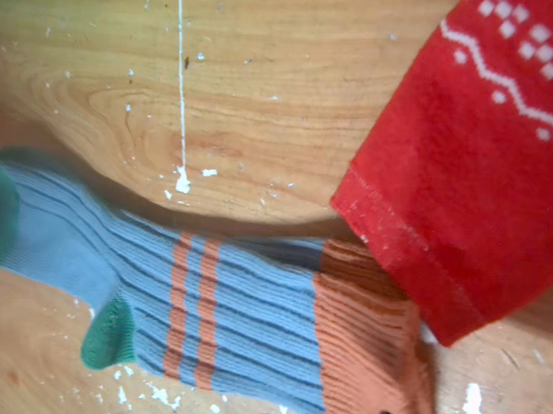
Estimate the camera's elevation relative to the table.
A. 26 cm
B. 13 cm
B. 13 cm

